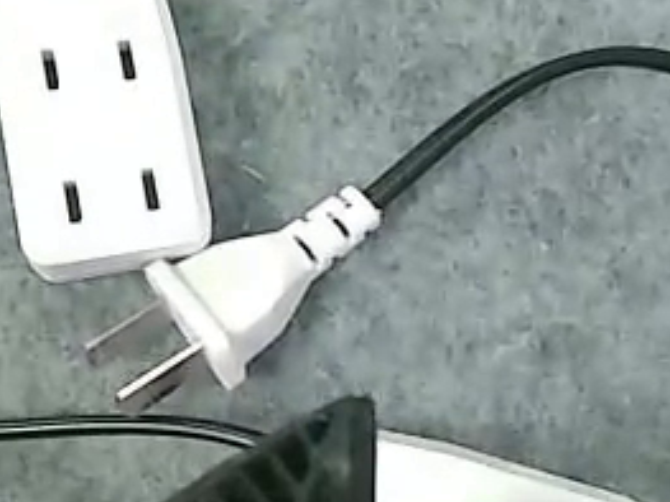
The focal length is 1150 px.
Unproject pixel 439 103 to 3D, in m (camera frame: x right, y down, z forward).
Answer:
(0.019, -0.027, 0.209)

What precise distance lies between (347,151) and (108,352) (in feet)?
0.18

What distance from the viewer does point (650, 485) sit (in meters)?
0.20

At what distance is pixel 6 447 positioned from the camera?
20.2cm

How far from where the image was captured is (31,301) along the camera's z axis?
0.21m

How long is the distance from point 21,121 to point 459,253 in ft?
0.25

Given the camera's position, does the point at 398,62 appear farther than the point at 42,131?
Yes

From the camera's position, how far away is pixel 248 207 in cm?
20.7

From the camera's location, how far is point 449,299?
0.20m

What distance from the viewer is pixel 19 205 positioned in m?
0.19

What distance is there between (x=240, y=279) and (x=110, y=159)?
0.093 feet

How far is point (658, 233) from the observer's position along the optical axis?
0.20 m

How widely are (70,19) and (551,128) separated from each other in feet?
0.28

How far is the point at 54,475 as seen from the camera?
0.20m

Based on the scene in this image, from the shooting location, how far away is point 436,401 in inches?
7.86

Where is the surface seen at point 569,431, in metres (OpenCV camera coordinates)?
(0.041, 0.032, 0.198)

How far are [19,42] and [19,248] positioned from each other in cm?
3.7

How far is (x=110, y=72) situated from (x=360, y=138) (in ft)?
0.15

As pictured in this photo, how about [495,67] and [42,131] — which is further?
[495,67]

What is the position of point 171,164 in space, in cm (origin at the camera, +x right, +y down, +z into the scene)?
(-2.6, -1.4, 18.9)
